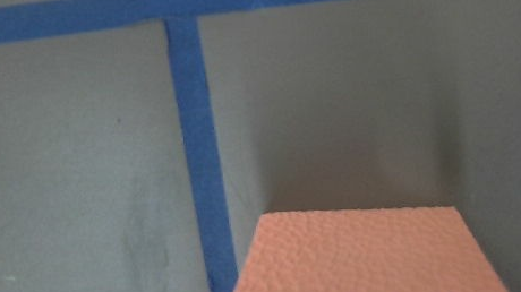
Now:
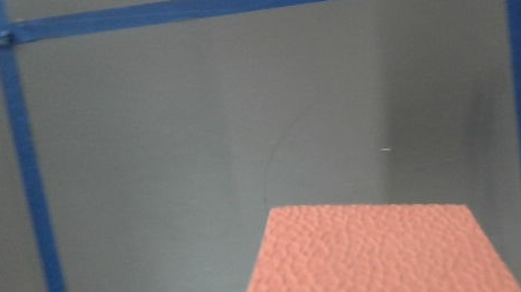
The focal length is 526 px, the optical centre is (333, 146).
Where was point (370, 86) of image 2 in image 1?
out of view
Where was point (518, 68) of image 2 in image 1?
[199, 164]
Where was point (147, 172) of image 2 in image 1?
out of view
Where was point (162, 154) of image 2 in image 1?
out of view
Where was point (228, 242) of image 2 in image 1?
out of view
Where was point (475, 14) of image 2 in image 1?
[124, 82]
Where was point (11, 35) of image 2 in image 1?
out of view
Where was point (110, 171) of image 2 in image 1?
out of view
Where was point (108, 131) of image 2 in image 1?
out of view
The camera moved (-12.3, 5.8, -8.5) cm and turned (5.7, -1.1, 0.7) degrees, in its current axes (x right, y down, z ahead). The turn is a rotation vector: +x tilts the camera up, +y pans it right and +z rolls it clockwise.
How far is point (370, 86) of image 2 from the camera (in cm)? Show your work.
Same point in image 1: out of view, so can't triangulate
Depth ≈ 24.8 cm
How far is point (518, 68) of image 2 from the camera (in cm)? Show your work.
Same point in image 1: (199, 164)
Lens distortion: small
Corrected for the turn = (199, 164) rotated by (-5.7, 1.1, -0.7) degrees = (209, 218)
Parallax in x = 209 - 518 = -309 px
Pixels from centre = 209 - 333 = -124 px
Depth = (focal length · move right - pixels from centre · move ahead) / parallax = (526 · (-12.3) - (-124) · (-8.5)) / (-309) = (-6469.8 - 1054) / (-309) = -7523.8 / (-309) = 24.3 cm
